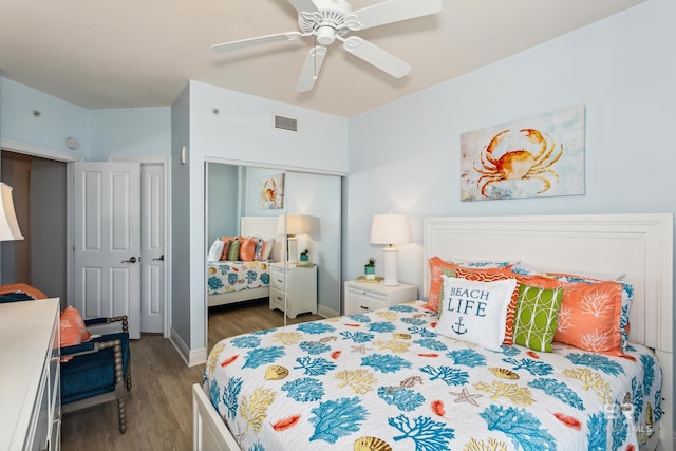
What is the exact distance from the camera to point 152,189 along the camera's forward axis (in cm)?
399

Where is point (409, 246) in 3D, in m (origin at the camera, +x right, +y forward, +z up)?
(0.73, 3.49, -0.22)

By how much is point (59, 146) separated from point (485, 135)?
13.9 feet

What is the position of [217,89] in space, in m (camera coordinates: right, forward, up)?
(-1.16, 3.25, 1.30)

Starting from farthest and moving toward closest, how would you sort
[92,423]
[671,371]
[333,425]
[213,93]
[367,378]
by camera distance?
[213,93], [92,423], [671,371], [367,378], [333,425]

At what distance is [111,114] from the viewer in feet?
12.9

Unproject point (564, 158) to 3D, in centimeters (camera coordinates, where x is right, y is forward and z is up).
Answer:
(156, 234, 46)

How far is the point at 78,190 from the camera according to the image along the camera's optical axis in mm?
3711

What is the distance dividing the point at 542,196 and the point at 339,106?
7.48 ft

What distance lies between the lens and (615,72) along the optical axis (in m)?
2.13

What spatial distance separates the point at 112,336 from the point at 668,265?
340cm

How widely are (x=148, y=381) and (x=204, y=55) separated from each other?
2696 millimetres

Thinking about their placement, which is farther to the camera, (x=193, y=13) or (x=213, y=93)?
(x=213, y=93)

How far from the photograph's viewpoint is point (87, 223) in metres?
3.75

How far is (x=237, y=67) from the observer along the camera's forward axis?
9.33 feet

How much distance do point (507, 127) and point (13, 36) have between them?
364cm

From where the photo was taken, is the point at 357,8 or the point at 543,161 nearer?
the point at 357,8

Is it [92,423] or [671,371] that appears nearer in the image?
[671,371]

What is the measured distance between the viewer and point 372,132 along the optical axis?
12.8 feet

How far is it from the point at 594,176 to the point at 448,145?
1.18m

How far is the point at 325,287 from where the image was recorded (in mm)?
4074

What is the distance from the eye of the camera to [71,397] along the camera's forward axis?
6.63ft

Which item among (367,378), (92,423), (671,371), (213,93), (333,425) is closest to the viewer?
(333,425)
